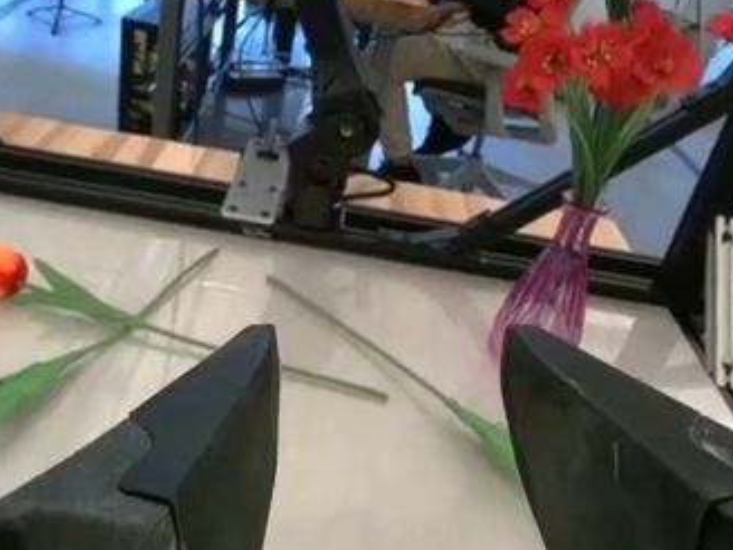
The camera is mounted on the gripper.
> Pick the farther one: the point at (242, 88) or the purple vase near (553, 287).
The point at (242, 88).
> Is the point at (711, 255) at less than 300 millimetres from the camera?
No.
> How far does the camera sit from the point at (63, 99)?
About 2784 millimetres.
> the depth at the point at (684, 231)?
About 703 millimetres.
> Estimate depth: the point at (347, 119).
About 637 millimetres.
